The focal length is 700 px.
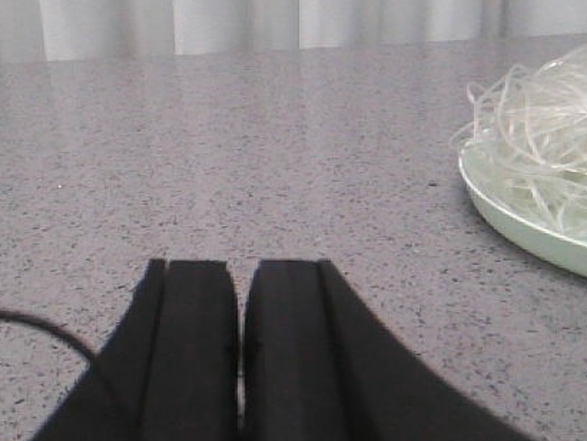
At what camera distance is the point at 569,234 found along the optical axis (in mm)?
303

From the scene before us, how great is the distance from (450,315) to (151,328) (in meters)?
0.204

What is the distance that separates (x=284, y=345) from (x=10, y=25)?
68.9cm

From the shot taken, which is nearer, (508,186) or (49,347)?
(49,347)

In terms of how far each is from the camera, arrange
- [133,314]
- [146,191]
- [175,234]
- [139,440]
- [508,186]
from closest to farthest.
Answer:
[139,440] < [133,314] < [508,186] < [175,234] < [146,191]

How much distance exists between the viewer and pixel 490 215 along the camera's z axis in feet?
1.082

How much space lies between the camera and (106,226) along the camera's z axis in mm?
356

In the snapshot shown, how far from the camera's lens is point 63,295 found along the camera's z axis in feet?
0.980

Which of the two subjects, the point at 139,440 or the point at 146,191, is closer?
the point at 139,440

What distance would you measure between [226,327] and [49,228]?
0.928 ft

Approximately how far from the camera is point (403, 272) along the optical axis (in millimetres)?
309

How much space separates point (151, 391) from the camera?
85 mm

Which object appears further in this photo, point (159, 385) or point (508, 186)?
point (508, 186)

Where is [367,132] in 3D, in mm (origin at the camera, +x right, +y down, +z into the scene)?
(49, -59, 469)

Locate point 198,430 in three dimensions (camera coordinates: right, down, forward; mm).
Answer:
(-11, 23, 80)

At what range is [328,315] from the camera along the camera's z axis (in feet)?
0.336

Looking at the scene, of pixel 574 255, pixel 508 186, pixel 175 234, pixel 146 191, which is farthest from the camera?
pixel 146 191

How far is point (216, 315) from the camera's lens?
10.0cm

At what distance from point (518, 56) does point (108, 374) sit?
2.008 feet

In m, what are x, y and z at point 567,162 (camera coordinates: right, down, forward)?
(0.116, -0.025, 0.309)

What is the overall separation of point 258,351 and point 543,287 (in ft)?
0.750

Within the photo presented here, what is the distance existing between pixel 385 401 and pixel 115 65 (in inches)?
24.78

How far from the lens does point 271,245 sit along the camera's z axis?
13.14 inches
